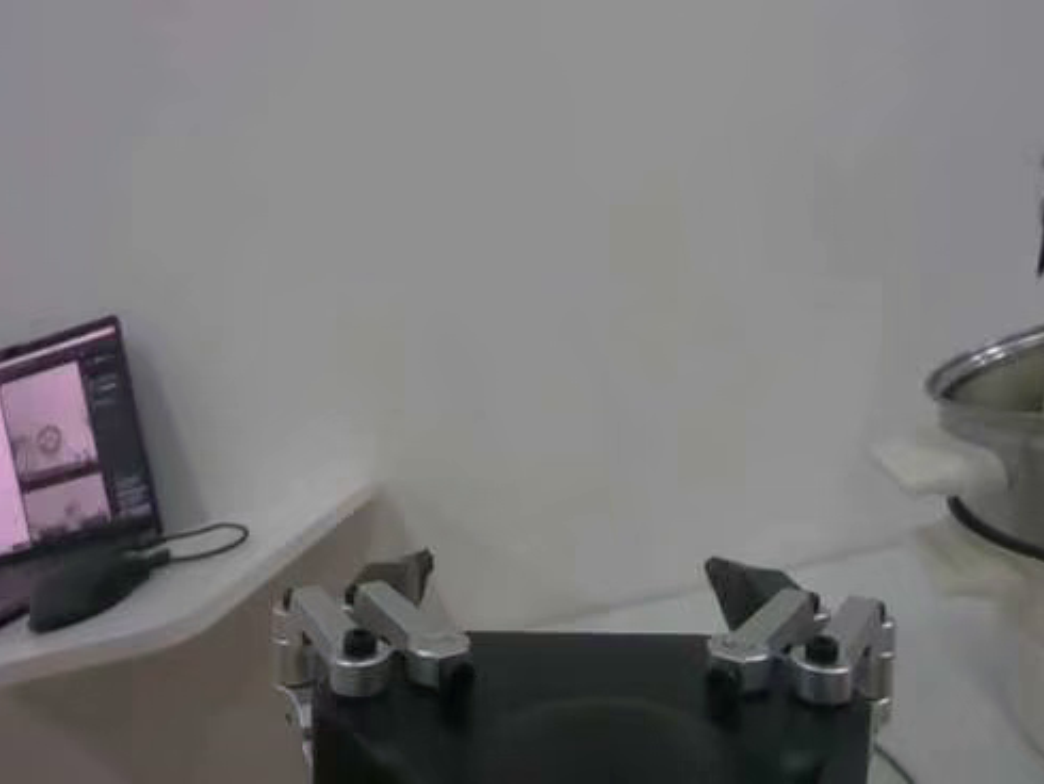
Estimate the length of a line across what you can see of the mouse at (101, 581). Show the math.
Physical span ≈ 11.4 cm
Endpoints: (29, 610), (166, 556)
Apparent span = √((166 − 29)² + (610 − 556)²) = 147 px
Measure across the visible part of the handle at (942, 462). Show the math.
Physical span ≈ 6.5 cm
Endpoints: (876, 462), (1000, 462)
Apparent span = 1000 − 876 = 124 px
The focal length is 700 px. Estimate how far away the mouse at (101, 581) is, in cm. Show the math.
Depth = focal length × physical span / apparent span = 700 × 11.4 / 147 = 54.3 cm
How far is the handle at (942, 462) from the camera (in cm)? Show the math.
Depth = focal length × physical span / apparent span = 700 × 6.5 / 124 = 36.7 cm
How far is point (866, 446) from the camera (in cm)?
69.9
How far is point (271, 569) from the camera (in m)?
0.56
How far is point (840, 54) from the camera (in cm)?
64.9
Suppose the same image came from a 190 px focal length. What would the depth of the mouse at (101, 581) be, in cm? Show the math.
Depth = focal length × physical span / apparent span = 190 × 11.4 / 147 = 14.7 cm
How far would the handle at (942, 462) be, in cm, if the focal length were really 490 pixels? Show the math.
Depth = focal length × physical span / apparent span = 490 × 6.5 / 124 = 25.7 cm
